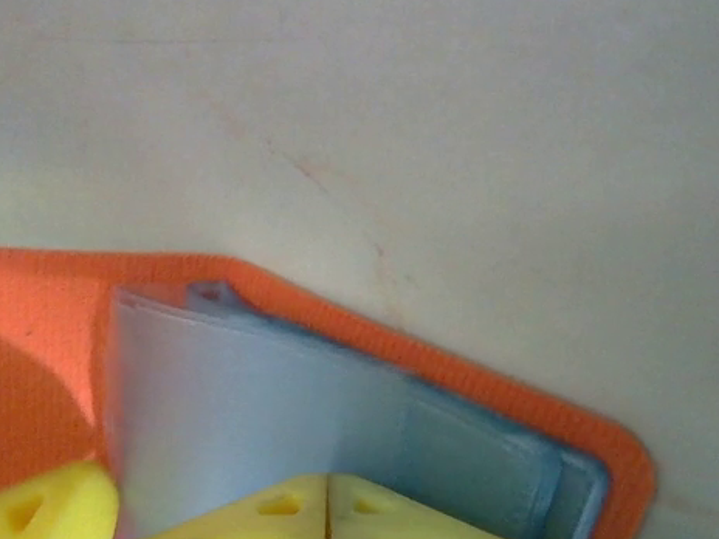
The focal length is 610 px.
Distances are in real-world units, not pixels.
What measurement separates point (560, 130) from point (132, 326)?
7.8 centimetres

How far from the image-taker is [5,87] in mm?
132

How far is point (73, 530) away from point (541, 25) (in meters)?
0.100

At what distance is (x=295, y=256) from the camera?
0.099 m

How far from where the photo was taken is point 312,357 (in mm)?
94

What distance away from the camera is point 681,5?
0.064 m

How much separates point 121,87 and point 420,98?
61 mm

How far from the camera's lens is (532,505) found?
0.264 feet

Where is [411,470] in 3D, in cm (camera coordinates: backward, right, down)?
(-9.0, 0.8, 3.0)

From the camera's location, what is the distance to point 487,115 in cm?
7.7

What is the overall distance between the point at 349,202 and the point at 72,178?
70 mm

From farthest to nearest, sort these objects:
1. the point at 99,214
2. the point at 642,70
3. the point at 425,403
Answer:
the point at 99,214 > the point at 425,403 > the point at 642,70

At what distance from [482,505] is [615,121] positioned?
5.2cm

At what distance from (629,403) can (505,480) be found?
19 millimetres

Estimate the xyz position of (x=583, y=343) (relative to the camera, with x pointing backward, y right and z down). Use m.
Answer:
(-0.077, 0.028, 0.009)

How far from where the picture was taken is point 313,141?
9.2 centimetres

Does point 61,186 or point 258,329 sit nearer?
point 258,329

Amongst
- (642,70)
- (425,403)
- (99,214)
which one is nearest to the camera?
(642,70)

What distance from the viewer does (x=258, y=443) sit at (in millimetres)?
100

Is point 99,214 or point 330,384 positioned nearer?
point 330,384

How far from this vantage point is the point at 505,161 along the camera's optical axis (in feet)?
0.253

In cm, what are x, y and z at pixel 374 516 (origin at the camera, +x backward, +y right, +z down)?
(-7.6, 0.2, 3.1)
